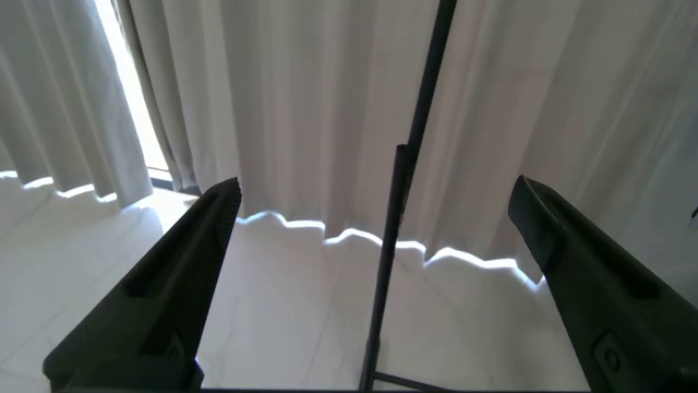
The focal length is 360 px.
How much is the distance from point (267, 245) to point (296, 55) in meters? 0.73
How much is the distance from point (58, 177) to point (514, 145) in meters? 1.91
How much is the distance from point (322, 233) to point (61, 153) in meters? 1.21
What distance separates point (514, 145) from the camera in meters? 1.17
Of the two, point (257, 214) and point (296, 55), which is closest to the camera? point (296, 55)
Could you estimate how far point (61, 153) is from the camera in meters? 1.55
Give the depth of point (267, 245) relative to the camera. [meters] 1.44
